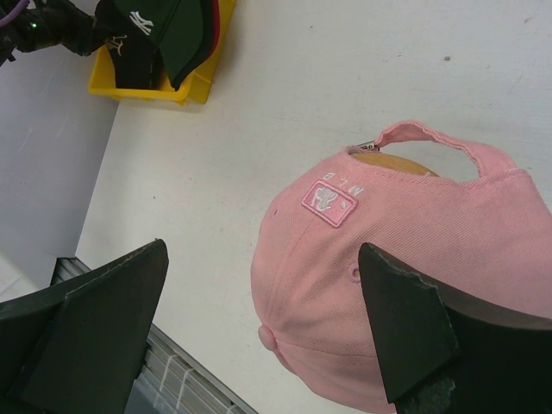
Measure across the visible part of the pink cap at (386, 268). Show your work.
True size ≈ 15.6 cm
Edge pixels: (263, 343), (532, 181)
Size in the image = √((532 − 263)² + (343 − 181)²) = 314 px
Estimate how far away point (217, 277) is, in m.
0.524
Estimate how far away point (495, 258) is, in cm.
14.3
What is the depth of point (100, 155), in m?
0.848
